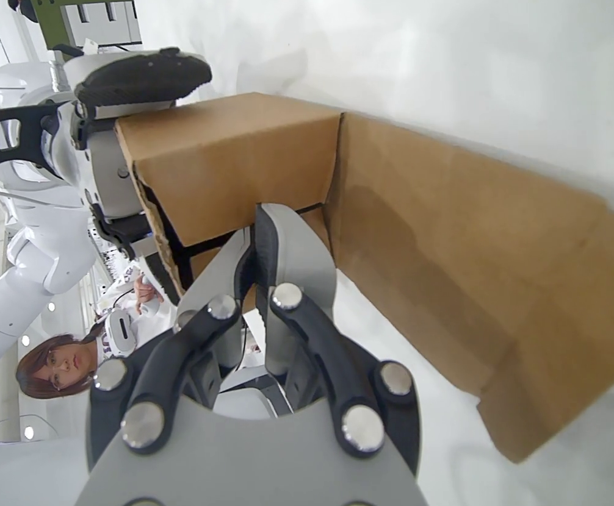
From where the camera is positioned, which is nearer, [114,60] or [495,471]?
[114,60]

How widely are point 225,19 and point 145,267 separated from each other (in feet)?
0.542

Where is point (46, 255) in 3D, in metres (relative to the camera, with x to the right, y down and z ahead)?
(-0.376, 0.006, 0.367)

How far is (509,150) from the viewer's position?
7.4 cm

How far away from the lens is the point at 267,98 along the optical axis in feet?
0.458

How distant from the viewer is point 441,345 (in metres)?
0.117

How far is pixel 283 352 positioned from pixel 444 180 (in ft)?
0.227

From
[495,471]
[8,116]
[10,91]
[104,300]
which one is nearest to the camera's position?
[495,471]

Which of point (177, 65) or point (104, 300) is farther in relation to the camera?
point (104, 300)

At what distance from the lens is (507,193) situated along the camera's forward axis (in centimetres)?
7.6

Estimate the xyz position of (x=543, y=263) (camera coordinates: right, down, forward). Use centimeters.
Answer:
(5.8, 0.3, 7.6)

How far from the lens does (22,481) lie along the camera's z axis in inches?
12.24

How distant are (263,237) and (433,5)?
86 millimetres

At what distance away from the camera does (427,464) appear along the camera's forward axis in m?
0.162

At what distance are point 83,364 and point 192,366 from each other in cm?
112.8

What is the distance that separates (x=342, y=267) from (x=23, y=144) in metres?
0.219

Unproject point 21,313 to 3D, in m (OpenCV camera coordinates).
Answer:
(-0.443, 0.099, 0.390)

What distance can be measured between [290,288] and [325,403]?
1.19 inches

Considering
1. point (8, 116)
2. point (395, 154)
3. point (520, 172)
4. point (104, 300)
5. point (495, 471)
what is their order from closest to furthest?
1. point (520, 172)
2. point (395, 154)
3. point (495, 471)
4. point (8, 116)
5. point (104, 300)

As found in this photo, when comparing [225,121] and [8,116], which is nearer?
[225,121]

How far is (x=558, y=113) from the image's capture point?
2.47 inches

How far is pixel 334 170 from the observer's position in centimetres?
12.9

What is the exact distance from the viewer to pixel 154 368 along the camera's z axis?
2.46 inches
